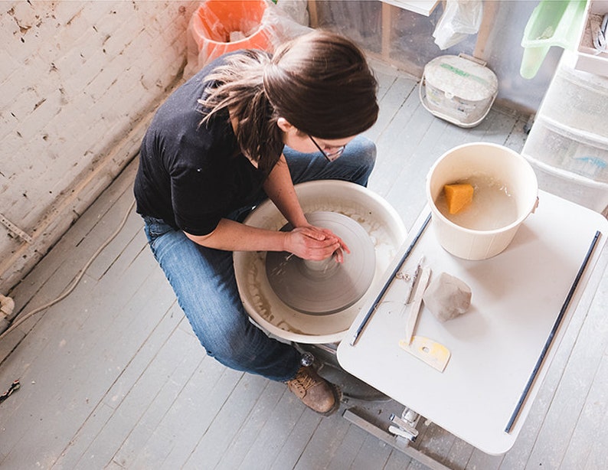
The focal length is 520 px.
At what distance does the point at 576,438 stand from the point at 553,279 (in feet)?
2.48

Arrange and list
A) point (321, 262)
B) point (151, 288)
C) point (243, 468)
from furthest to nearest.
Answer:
point (151, 288) > point (243, 468) > point (321, 262)

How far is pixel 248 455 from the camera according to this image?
160 centimetres

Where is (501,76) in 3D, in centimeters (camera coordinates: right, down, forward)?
(76, -61, 203)

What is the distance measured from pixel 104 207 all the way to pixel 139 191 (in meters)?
0.84

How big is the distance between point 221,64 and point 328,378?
100cm

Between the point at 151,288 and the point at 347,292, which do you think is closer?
the point at 347,292

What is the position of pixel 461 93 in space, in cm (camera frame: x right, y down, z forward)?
(59, -53, 198)

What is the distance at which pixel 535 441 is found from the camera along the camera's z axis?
1.52 meters

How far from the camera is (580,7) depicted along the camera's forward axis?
5.12ft

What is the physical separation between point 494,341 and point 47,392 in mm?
1465

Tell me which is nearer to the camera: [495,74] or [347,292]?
[347,292]

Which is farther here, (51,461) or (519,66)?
(519,66)

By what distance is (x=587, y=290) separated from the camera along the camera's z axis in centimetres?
172

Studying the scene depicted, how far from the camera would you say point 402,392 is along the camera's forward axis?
972 mm

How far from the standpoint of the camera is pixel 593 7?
146 cm

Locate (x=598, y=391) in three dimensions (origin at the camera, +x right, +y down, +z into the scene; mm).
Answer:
(882, 469, 1570)

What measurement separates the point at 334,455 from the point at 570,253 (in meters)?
0.92

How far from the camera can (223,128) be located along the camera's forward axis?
1.08 m

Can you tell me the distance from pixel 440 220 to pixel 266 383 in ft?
3.07

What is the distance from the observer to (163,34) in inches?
81.2

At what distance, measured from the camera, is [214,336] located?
1.31m

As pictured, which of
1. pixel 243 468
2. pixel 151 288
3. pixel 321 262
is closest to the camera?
pixel 321 262
